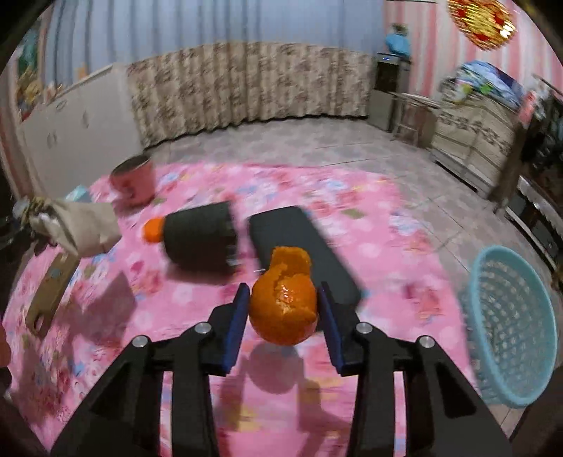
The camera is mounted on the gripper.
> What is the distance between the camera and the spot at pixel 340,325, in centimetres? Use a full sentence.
The spot at pixel 340,325 lies at roughly 7.9cm from the camera.
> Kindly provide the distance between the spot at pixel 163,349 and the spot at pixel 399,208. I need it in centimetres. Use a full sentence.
In the real scene, the spot at pixel 163,349 and the spot at pixel 399,208 are separated by 34.3cm, point to point.
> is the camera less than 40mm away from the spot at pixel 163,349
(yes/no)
No
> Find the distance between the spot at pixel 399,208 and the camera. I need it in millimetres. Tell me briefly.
The spot at pixel 399,208 sits 307mm from the camera.
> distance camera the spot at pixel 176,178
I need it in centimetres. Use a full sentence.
The camera is separated from the spot at pixel 176,178 by 36.8cm.
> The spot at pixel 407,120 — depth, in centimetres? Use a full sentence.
Seen from the camera, the spot at pixel 407,120 lies at a depth of 205.1cm.
